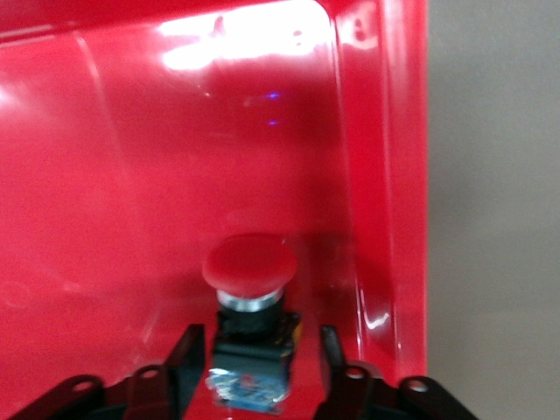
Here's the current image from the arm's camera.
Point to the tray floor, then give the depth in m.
(132, 175), 0.147 m
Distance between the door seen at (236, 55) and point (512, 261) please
I can't find the door in this picture.
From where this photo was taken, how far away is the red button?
0.145 m.
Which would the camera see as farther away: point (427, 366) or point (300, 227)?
Point (427, 366).
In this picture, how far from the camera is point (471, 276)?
0.166 m.
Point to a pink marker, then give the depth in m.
I can't spot any pink marker.
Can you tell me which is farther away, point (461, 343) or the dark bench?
This photo doesn't show any dark bench.
